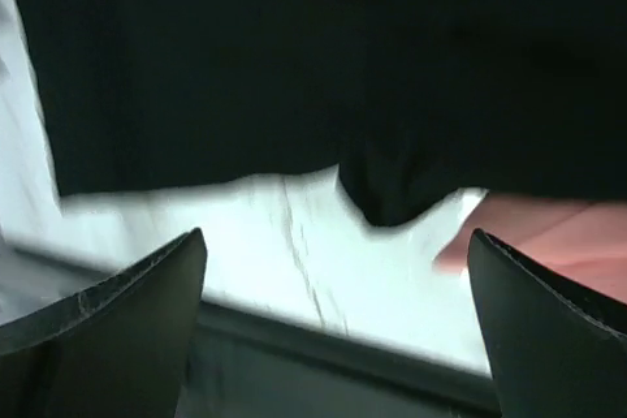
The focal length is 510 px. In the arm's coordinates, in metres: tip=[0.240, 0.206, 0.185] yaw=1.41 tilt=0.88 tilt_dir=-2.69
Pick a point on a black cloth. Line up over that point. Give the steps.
Black cloth: at (536, 35)
Spot straight below the gripper: (503, 166)
Offset right in the image ≈ 0.013 m
Offset up in the image ≈ 0.068 m
Image right, in the arm's axes = (cos(yaw), sin(yaw)) = (cos(1.41), sin(1.41)) = (0.160, 0.987)
Image up, in the arm's axes = (-sin(yaw), cos(yaw)) = (-0.987, 0.160)
Move = offset right × image right + offset up × image up = 0.013 × (0.160, 0.987) + 0.068 × (-0.987, 0.160) = (-0.065, 0.024) m
Goal = tip + move = (0.240, 0.206) + (-0.065, 0.024) = (0.175, 0.230) m
Length of the move = √((-0.065)² + 0.024²) = 0.069 m
Lined up already (within 0.02 m)? 0.069 ≥ 0.02, so no
